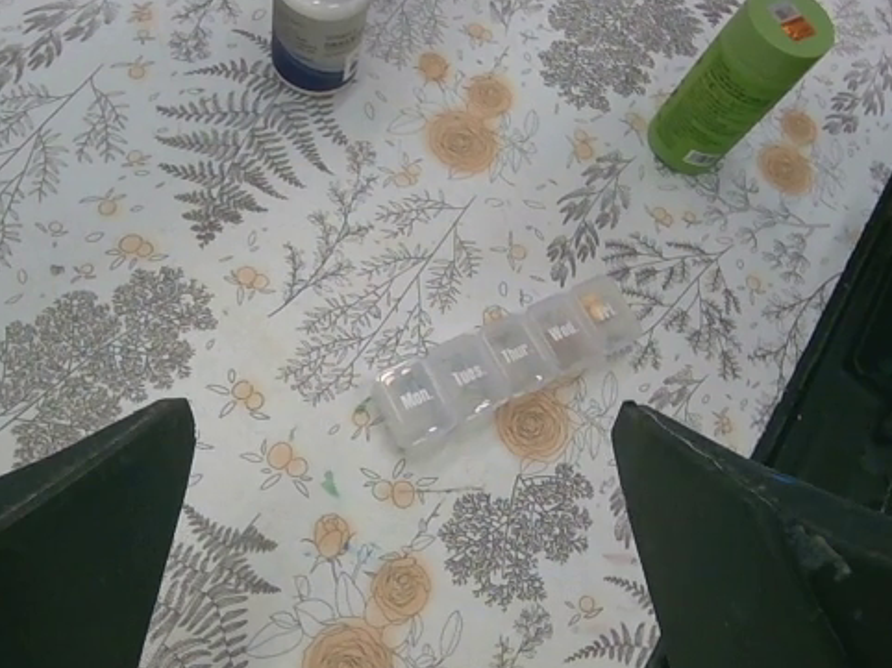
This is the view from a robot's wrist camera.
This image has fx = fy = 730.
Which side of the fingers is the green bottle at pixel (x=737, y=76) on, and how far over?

Right by 17.2 cm

